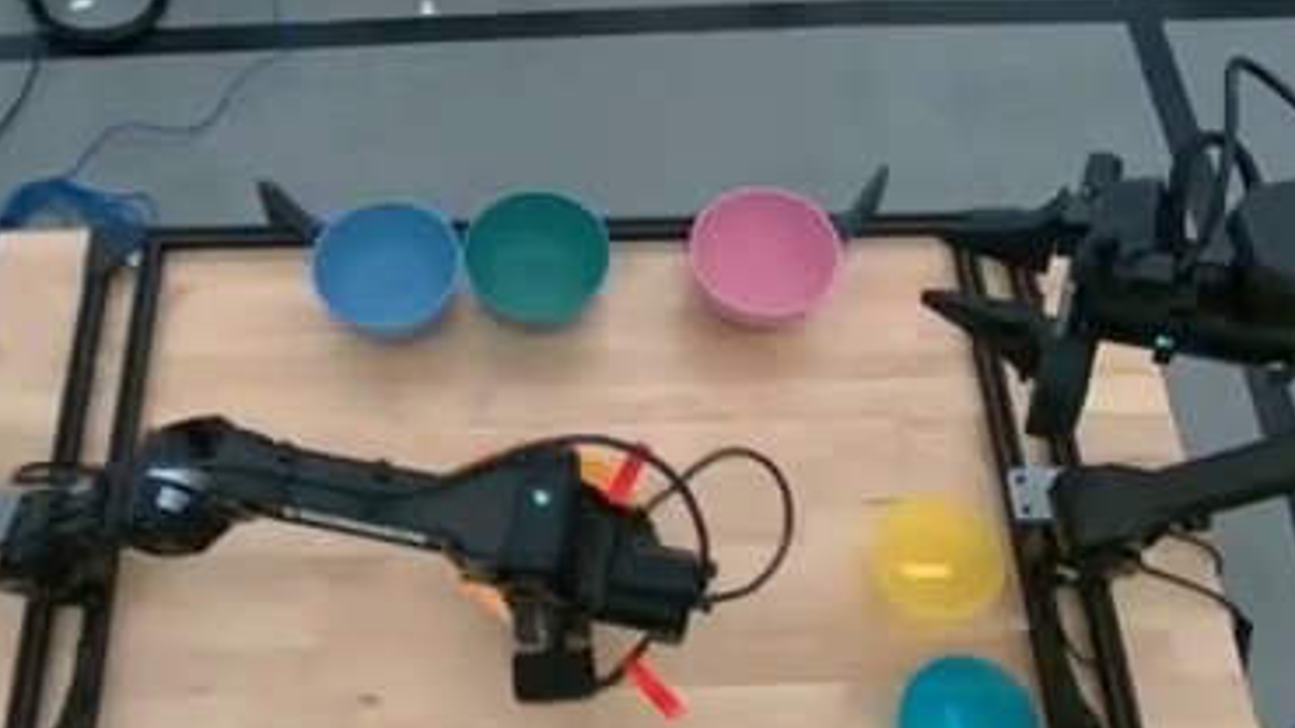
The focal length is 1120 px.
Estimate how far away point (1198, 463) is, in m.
0.880
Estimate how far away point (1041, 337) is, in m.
0.642
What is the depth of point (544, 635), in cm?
82.9
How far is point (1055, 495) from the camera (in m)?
0.945
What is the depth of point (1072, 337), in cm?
62.0
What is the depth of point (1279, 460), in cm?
84.2
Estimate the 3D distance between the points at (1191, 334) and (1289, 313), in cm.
5.8
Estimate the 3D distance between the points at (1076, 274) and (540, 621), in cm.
43.4
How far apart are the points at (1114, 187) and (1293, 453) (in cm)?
37.3
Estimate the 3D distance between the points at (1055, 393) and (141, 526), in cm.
55.5
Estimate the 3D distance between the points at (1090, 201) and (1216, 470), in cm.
32.6
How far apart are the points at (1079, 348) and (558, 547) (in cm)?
31.2
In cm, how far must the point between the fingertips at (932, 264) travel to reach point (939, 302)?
3.2
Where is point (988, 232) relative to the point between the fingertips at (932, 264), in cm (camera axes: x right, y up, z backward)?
3.3, 1.9, 0.6
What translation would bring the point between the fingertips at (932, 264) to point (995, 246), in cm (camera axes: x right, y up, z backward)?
4.1, 1.2, -0.4
